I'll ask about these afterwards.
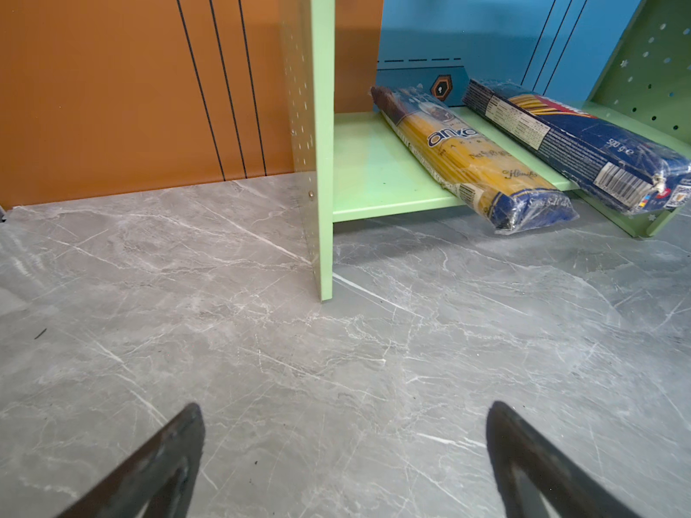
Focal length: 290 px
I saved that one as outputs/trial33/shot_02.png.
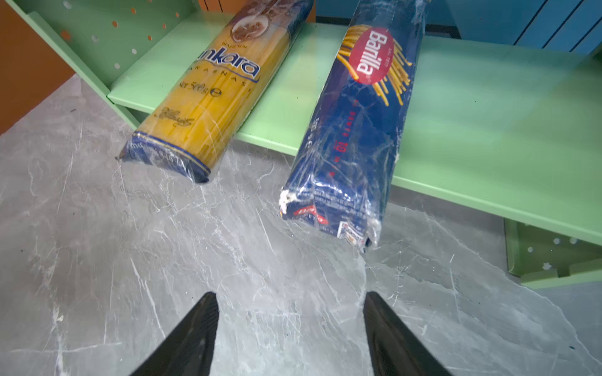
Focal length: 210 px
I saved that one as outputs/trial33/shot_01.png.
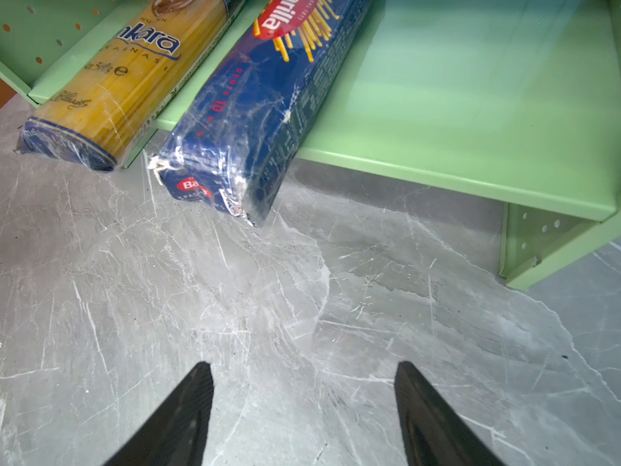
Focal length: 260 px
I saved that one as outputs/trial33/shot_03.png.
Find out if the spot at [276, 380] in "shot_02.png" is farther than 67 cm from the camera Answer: no
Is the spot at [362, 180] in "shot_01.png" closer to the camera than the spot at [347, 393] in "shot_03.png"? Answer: yes
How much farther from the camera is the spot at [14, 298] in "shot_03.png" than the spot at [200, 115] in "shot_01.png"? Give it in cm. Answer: 14.2 cm
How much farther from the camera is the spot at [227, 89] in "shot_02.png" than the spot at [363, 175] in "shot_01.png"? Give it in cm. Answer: 31.8 cm
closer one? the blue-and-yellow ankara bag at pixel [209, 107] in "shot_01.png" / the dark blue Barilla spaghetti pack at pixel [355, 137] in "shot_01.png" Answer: the dark blue Barilla spaghetti pack
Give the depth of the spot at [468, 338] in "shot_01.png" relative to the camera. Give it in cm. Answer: 21.2 cm
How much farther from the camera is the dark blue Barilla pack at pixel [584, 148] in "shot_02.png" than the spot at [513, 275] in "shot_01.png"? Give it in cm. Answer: 4.7 cm
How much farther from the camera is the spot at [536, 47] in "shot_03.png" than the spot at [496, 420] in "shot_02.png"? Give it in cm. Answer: 9.1 cm
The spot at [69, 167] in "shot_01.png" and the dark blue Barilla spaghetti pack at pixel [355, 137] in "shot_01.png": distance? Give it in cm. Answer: 49.7 cm
